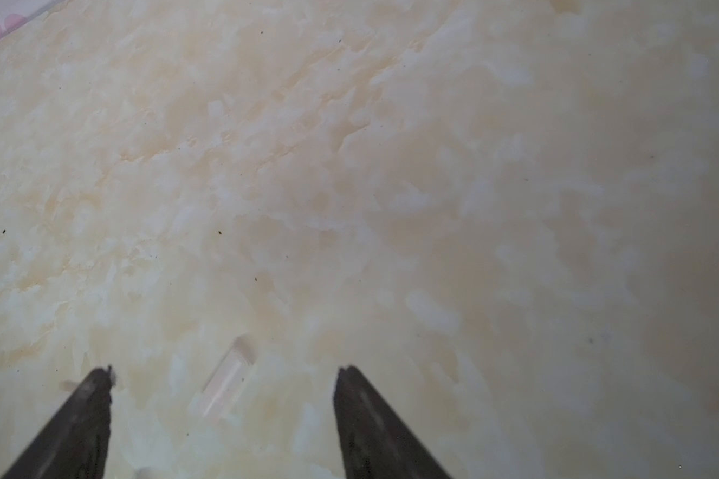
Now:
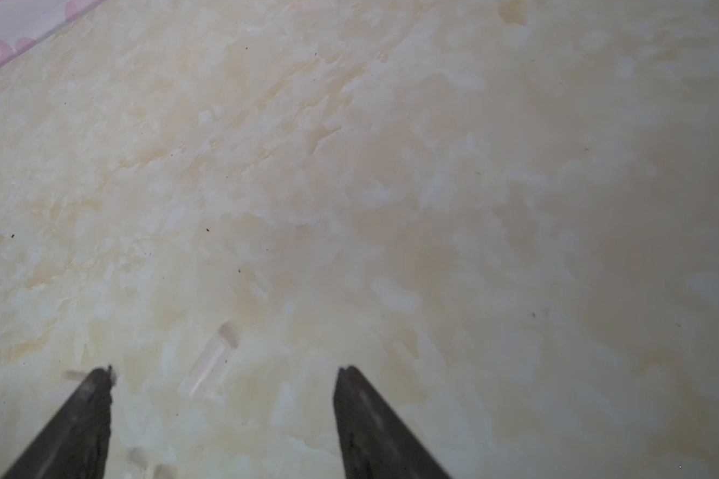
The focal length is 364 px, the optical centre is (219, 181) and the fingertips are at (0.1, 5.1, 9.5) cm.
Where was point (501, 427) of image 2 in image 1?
[554, 464]
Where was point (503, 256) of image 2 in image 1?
[555, 273]
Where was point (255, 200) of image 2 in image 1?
[273, 201]
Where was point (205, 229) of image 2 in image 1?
[217, 231]
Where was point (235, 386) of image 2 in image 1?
[252, 406]
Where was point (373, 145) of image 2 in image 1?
[406, 145]
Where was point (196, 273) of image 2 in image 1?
[208, 280]
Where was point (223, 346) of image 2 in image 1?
[239, 361]
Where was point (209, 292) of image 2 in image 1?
[223, 301]
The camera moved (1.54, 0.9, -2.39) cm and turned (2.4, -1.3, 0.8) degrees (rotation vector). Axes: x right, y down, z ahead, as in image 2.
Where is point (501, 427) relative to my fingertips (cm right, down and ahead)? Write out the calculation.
Same point in image 1: (554, 464)
Lens distortion: small
Without the rotation = (554, 464) rotated by (-2.4, 1.3, -0.8) degrees = (586, 491)
Disparity in x = 586 − 501 = 85 px
Pixels from centre = 586 − 219 = 367 px
Depth = (focal length × move right − pixels from centre × move ahead) ÷ disparity = (364 × 1.54 − 367 × (-2.39)) ÷ 85 = (560.56 − (-877.13)) ÷ 85 = 1437.69 ÷ 85 = 16.9 cm
Right of the camera ≈ 13.2 cm
Down from the camera ≈ 10.7 cm
Offset = (right, down, depth) − fingertips = (13.2, 10.7, 16.9) − (0.1, 5.1, 9.5) = (13.1, 5.6, 7.4) cm
Between the fingers? no
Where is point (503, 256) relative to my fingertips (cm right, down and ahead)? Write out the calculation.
Same point in image 1: (555, 273)
Lens distortion: small
Without the rotation = (555, 273) rotated by (-2.4, 1.3, -0.8) degrees = (576, 287)
Disparity in x = 576 − 503 = 73 px
Pixels from centre = 576 − 219 = 357 px
Depth = (focal length × move right − pixels from centre × move ahead) ÷ disparity = (364 × 1.54 − 357 × (-2.39)) ÷ 73 = (560.56 − (-853.23)) ÷ 73 = 1413.79 ÷ 73 = 19.4 cm
Right of the camera ≈ 15.2 cm
Down from the camera ≈ 3.7 cm
Offset = (right, down, depth) − fingertips = (15.2, 3.7, 19.4) − (0.1, 5.1, 9.5) = (15.1, -1.4, 9.9) cm
Between the fingers? no
